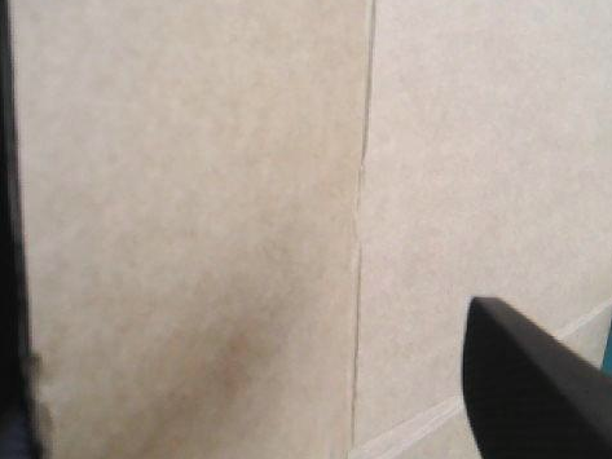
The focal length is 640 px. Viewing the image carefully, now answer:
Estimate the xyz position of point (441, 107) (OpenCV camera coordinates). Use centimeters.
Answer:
(3.7, -3.3, 17.4)

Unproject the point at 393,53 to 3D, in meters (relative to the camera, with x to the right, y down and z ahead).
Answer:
(0.021, -0.043, 0.153)

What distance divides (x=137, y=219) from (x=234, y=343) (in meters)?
0.04

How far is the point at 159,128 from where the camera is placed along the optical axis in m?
0.10

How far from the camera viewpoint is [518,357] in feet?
0.32

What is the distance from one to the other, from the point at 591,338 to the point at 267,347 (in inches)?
8.00

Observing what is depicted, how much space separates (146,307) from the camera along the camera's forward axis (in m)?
0.11

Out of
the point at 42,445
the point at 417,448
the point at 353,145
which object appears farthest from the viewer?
the point at 417,448

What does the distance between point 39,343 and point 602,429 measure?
76mm

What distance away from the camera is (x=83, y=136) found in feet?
0.30

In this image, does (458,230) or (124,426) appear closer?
(124,426)

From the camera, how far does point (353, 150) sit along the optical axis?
0.15 meters

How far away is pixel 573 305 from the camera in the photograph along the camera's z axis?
10.93 inches

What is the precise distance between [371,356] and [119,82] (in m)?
0.12

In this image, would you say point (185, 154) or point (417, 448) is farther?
point (417, 448)

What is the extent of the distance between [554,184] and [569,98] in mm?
31

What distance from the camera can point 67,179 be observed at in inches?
3.61

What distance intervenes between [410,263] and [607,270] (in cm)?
15.0

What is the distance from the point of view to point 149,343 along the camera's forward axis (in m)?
0.11

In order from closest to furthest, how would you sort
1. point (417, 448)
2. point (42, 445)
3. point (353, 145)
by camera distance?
1. point (42, 445)
2. point (353, 145)
3. point (417, 448)

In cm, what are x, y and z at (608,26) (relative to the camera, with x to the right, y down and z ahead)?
(10.7, -7.2, 22.8)

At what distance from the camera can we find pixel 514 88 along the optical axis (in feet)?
0.65

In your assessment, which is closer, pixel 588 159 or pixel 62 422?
pixel 62 422
